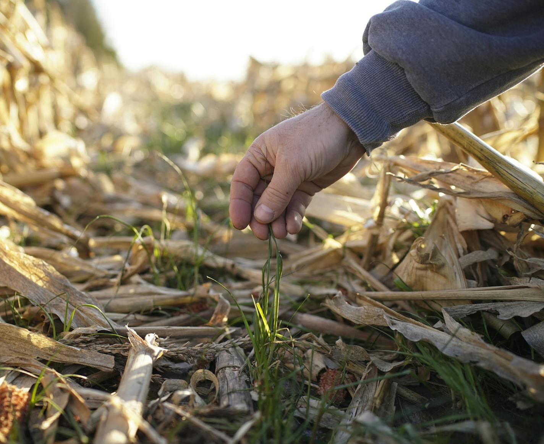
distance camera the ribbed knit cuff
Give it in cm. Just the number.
54.0
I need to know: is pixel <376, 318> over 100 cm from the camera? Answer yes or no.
No.
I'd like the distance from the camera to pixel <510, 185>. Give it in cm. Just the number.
55.5
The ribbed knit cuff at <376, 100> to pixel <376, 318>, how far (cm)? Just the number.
21.5
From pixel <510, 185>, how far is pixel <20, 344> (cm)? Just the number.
49.9
